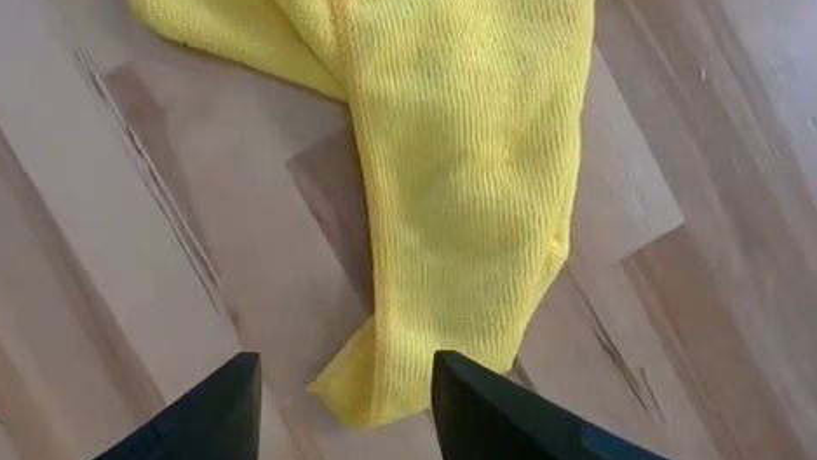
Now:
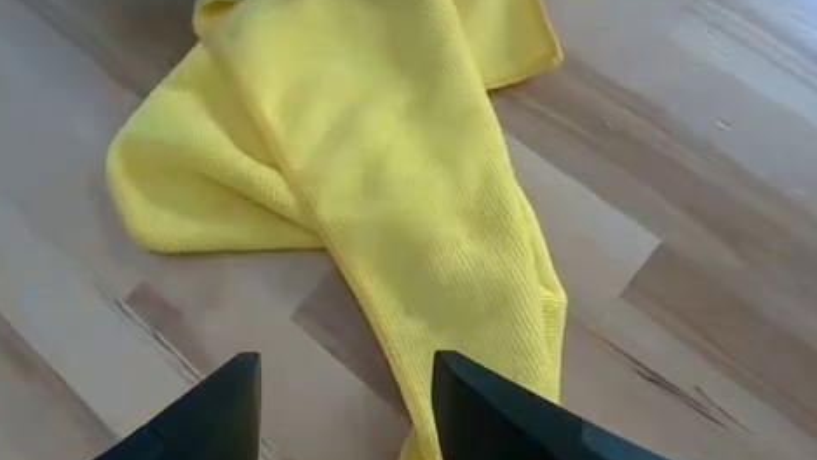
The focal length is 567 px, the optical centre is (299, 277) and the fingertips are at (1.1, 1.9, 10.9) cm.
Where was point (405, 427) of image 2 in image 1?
[363, 318]
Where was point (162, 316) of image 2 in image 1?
[142, 110]
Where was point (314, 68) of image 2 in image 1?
out of view
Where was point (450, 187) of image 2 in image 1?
[510, 98]
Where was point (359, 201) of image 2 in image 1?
[406, 75]
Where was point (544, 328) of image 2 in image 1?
[538, 280]
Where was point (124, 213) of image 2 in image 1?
out of view
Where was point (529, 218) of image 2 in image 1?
[574, 162]
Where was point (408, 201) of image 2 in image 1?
[459, 97]
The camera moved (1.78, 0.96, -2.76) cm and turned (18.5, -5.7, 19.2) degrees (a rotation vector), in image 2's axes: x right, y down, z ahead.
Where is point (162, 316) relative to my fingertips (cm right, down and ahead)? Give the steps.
Same point in image 1: (142, 110)
Lens distortion: small
With the camera's turn undone = (142, 110) rotated by (-18.5, 5.7, -19.2) degrees = (190, 344)
Shift in x = 190 - 162 = 28 px
Pixels from centre = 190 - 299 = -109 px
Depth = (focal length * move right - pixels from centre * move ahead) / shift = (567 * 1.78 - (-109) * (-2.76)) / 28 = (1009.26 - 300.84) / 28 = 708.42 / 28 = 25.3 cm
Right of the camera = (x - centre x) * depth / focal length = (162 - 299) * 25.3 / 567 = -6.1 cm
Down from the camera = (y - centre y) * depth / focal length = (316 - 277) * 25.3 / 567 = 1.7 cm
Offset = (right, down, depth) - fingertips = (-6.1, 1.7, 25.3) - (1.1, 1.9, 10.9) = (-7.2, -0.2, 14.4) cm
Between the fingers? no
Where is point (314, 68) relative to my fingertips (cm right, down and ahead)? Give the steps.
Same point in image 1: out of view, so can't triangulate
Depth by eye ~ 25.6 cm
Right of the camera = (x - centre x) * depth / focal length = (314 - 299) * 25.6 / 567 = 0.7 cm
Down from the camera = (y - centre y) * depth / focal length = (68 - 277) * 25.6 / 567 = -9.4 cm
Offset = (right, down, depth) - fingertips = (0.7, -9.4, 25.6) - (1.1, 1.9, 10.9) = (-0.4, -11.3, 14.7) cm
Between the fingers? no
